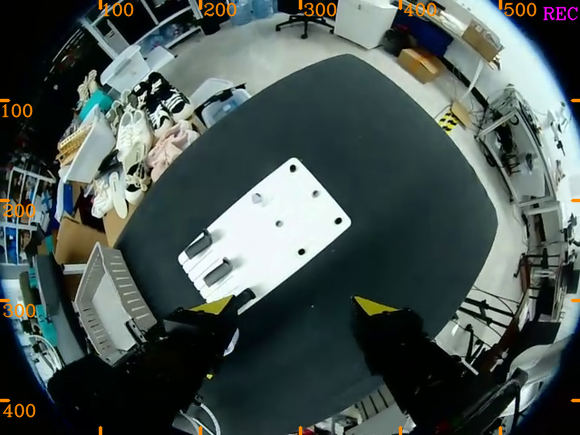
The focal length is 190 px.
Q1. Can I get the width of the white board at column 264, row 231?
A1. 15.9 cm.

